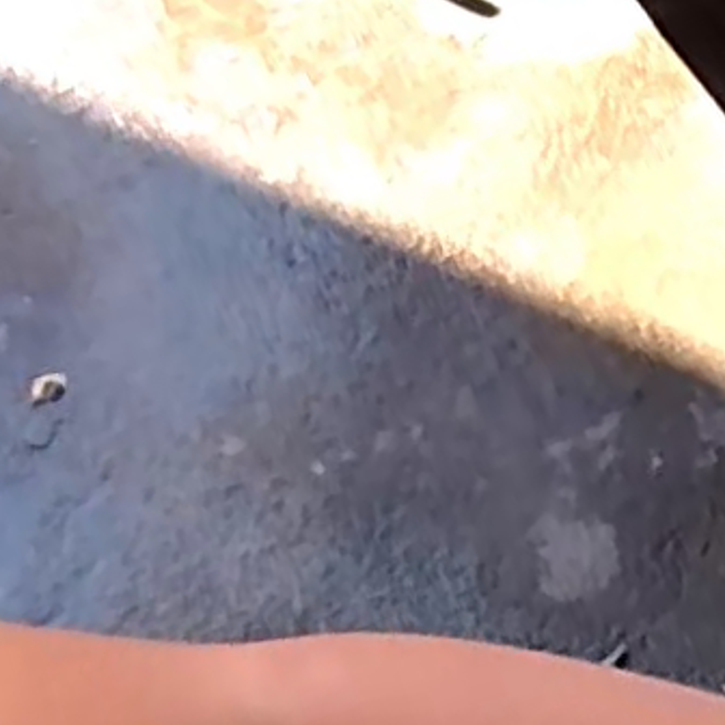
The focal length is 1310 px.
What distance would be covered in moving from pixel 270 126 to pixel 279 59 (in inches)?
5.28

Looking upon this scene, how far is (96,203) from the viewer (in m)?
1.214

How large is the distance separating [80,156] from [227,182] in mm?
165

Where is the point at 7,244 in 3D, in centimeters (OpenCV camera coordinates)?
(-31.9, -10.6, 116.7)

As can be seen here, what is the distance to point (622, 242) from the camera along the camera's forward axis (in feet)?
3.837

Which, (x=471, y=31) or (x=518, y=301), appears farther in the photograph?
(x=471, y=31)

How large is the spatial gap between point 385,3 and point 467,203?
12.92 inches

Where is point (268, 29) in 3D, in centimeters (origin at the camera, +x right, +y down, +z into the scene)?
(-9.9, -35.4, 137.9)

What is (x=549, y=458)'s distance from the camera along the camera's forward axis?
989mm

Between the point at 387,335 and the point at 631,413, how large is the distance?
0.680 ft

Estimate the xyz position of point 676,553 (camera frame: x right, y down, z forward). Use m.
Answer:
(0.219, 0.133, 0.929)

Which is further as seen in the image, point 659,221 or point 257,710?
point 659,221

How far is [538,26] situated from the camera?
1.371 metres

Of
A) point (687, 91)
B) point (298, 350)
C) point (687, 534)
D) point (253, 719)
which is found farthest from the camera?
point (687, 91)

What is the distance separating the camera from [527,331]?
108.3 cm

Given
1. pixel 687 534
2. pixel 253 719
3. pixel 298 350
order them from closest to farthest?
pixel 253 719, pixel 687 534, pixel 298 350

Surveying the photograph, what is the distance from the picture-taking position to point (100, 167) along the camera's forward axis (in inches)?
48.98

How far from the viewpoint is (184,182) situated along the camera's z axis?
1208mm

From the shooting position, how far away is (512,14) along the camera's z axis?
139.6 cm

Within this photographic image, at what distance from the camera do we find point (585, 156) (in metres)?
1.240

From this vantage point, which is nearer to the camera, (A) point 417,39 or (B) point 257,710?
(B) point 257,710

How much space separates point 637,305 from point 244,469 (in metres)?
0.368

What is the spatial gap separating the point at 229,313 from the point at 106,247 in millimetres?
133
